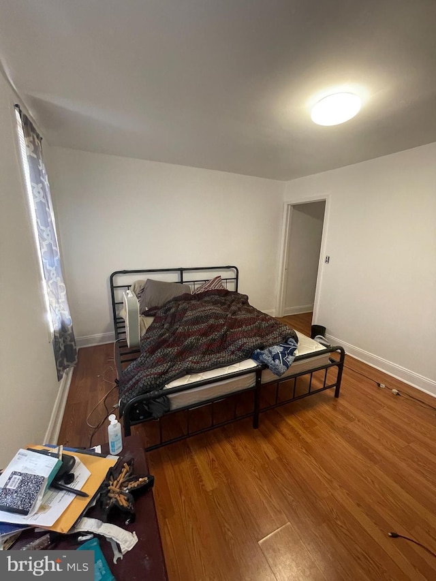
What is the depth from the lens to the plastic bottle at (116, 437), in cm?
100.6
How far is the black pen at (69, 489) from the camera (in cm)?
76.2
